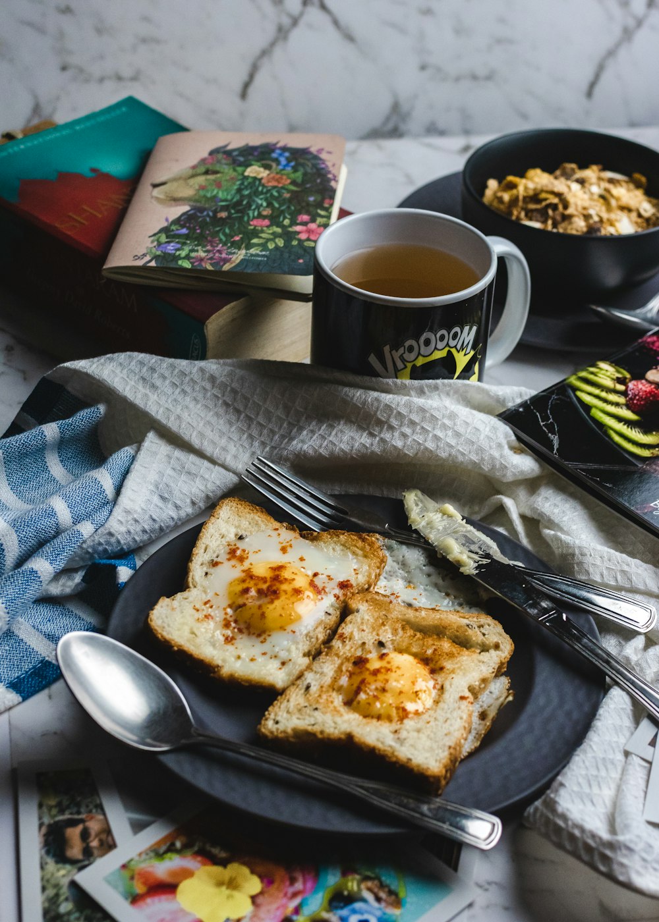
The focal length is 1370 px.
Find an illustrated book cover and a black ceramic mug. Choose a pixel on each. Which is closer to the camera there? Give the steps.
Illustrated book cover: at (230, 212), depth ≈ 73.2 cm
Black ceramic mug: at (414, 319), depth ≈ 61.8 cm
Compare the depths: 61.8 < 73.2
Closer: black ceramic mug
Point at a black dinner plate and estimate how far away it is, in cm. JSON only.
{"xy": [308, 802], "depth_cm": 50.0}
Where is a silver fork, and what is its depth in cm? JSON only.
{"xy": [370, 520], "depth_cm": 61.3}
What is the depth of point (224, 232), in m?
0.712
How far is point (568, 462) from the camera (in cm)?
64.4
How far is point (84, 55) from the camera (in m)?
0.916
